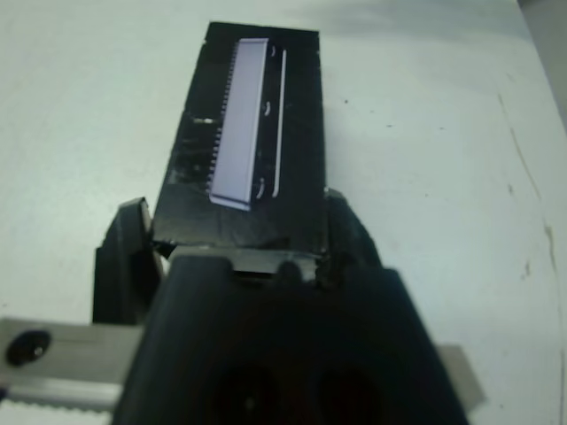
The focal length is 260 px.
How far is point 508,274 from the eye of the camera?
0.500 feet

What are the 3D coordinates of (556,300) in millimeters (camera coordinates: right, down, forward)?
(176, 53, 153)

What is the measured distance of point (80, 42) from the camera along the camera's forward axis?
0.157 m

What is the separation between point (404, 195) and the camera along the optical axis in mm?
157

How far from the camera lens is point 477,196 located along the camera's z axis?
165mm

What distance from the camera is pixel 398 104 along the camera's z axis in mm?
178

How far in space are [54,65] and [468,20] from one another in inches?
12.59

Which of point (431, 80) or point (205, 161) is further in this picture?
point (431, 80)

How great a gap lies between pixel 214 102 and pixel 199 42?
3.73 inches

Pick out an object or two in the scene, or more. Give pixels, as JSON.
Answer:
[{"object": "pale strip", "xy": [244, 159]}]

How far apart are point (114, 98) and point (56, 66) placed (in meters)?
0.042

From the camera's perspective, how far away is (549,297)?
0.152 metres

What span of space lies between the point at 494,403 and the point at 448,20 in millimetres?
280

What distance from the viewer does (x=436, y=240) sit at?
152 millimetres

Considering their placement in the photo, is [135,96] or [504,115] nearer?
[135,96]

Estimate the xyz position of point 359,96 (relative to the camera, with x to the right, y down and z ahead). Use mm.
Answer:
(60, -79, 175)

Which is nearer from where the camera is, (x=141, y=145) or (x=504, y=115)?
(x=141, y=145)

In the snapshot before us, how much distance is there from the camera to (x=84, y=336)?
51 millimetres
